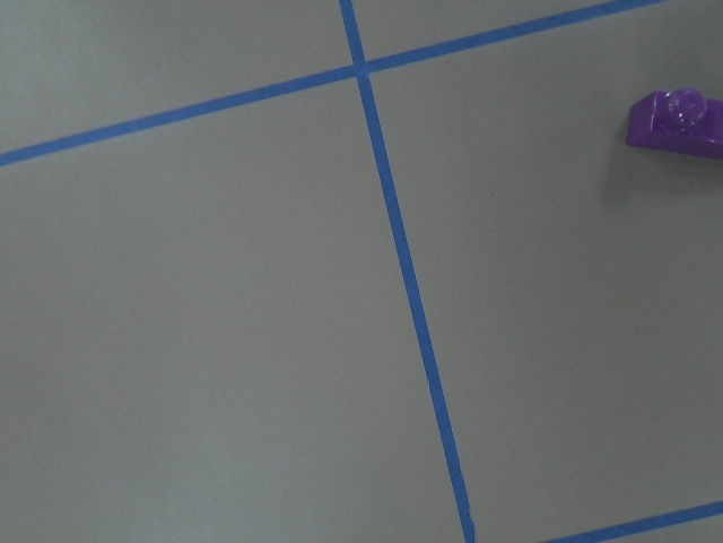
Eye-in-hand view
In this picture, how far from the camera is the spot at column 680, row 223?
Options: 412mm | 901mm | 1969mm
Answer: 412mm
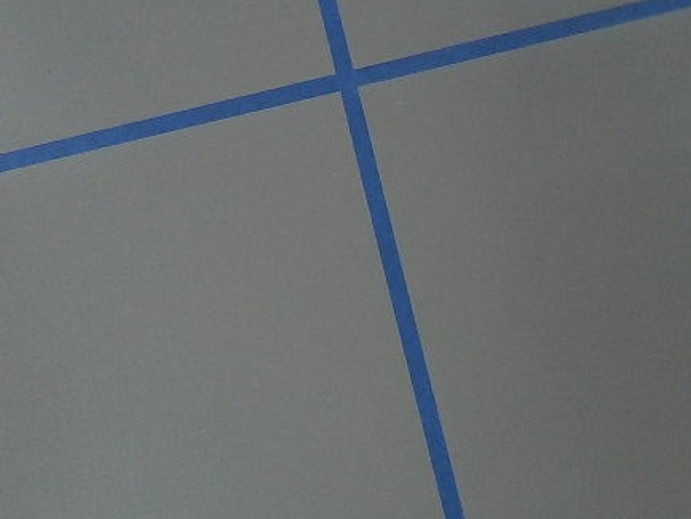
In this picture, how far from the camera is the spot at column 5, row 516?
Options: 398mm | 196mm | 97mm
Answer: 398mm
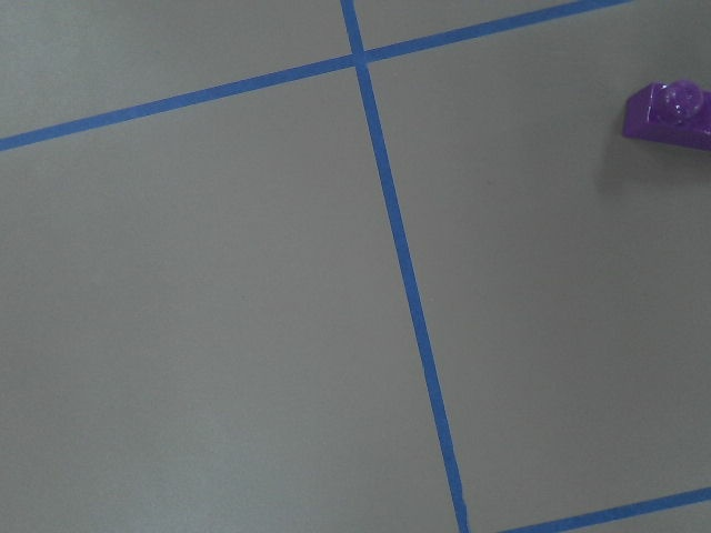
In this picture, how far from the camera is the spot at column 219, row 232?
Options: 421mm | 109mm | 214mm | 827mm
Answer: 421mm
